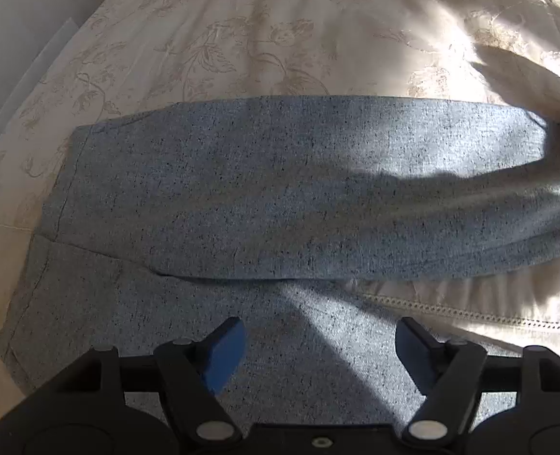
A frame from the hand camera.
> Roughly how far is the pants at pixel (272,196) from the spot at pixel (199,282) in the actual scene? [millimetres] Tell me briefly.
Just about 84 millimetres.
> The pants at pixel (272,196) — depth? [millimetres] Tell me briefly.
269 millimetres or so.
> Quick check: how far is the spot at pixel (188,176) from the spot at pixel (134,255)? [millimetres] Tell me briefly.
Somewhere around 80 millimetres.
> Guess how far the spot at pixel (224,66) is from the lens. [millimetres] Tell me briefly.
Its depth is about 378 millimetres.
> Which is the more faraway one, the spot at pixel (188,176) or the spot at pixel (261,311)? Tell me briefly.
My answer is the spot at pixel (188,176).
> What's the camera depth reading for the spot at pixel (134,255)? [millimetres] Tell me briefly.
It's roughly 283 millimetres from the lens.
